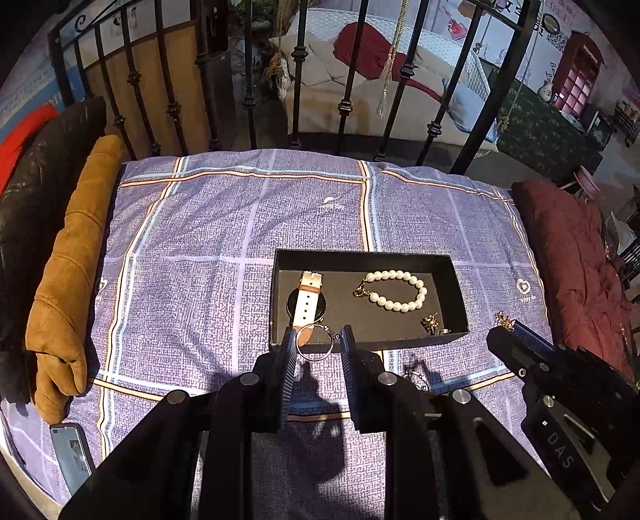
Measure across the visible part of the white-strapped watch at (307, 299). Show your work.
Real size ≈ 6.4 cm
Edges: (300, 345), (312, 272)
Size in the image = √((312 − 300)² + (345 − 272)²) = 74 px
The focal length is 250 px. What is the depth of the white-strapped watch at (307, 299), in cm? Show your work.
Depth = focal length × real size / size in the image = 250 × 6.4 / 74 = 21.6 cm
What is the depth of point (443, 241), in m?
0.318
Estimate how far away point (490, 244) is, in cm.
32.8
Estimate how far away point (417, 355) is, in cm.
24.2
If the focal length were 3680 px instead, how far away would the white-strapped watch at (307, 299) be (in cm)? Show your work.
Depth = focal length × real size / size in the image = 3680 × 6.4 / 74 = 318.3 cm
